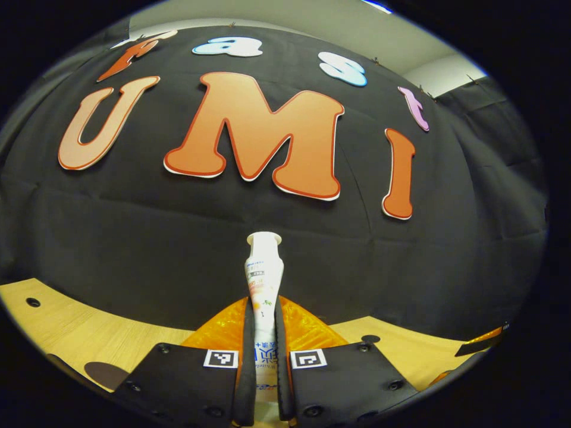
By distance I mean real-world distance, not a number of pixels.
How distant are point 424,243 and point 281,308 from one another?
2.436 feet

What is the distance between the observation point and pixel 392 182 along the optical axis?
525 mm

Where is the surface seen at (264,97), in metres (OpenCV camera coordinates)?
(-0.042, -0.337, 0.396)

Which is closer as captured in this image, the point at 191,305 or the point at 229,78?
the point at 191,305

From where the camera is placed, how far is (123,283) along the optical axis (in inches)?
10.32

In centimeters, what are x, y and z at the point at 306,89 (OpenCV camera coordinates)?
(7.5, -41.5, 44.6)

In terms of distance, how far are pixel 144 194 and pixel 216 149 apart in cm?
18.2

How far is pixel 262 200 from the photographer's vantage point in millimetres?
387

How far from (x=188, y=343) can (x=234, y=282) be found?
1.021 ft

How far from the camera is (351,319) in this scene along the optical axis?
47.1 cm

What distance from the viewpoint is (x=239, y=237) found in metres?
0.365

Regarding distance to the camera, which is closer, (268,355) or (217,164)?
(268,355)

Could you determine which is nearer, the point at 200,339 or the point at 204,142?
the point at 200,339

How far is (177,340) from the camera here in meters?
0.270

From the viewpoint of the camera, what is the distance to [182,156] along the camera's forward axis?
0.325 meters

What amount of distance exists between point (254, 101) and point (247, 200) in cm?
27.8

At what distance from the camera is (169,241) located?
31.3 cm

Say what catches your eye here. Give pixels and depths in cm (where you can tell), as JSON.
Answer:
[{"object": "tabletop", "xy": [62, 332]}, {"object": "toothpaste tube", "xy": [263, 280], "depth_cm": 12.5}]
